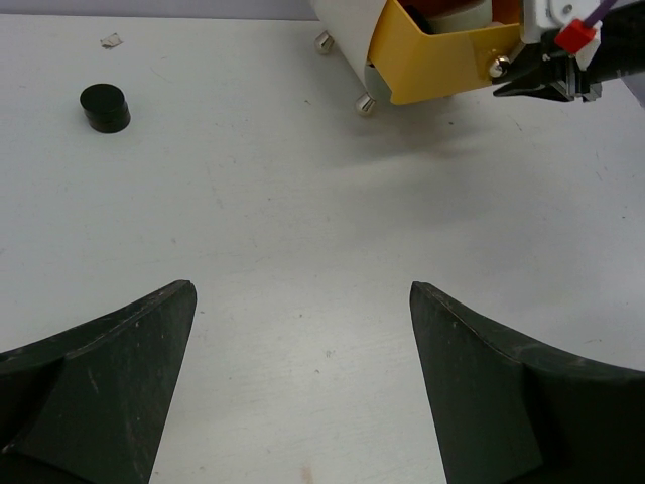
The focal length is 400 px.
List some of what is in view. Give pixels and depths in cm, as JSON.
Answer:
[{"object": "tiny pale scrap", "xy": [111, 41], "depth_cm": 50.8}]

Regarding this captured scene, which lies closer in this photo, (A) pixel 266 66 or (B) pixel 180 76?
(B) pixel 180 76

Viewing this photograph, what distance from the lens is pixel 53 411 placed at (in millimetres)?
72

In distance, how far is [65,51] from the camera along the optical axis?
487mm

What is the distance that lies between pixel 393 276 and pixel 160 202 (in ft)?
0.860

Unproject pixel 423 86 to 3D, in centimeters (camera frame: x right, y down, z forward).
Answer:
(11.4, -16.7, 41.2)

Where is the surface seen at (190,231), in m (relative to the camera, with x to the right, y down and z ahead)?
(-0.129, -0.015, 0.411)

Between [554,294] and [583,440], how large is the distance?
46.9 centimetres

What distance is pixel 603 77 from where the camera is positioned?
33.6cm

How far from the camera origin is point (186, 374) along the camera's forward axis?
34.8cm

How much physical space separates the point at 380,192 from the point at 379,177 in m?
0.021

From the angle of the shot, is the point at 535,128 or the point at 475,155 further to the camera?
the point at 535,128

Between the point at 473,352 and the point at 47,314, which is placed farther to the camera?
the point at 47,314

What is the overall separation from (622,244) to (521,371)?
57.7 cm

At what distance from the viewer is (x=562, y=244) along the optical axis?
49.5 centimetres

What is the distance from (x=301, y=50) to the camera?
22.39 inches

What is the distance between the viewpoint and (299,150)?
485 mm

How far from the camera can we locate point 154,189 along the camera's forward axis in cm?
42.5
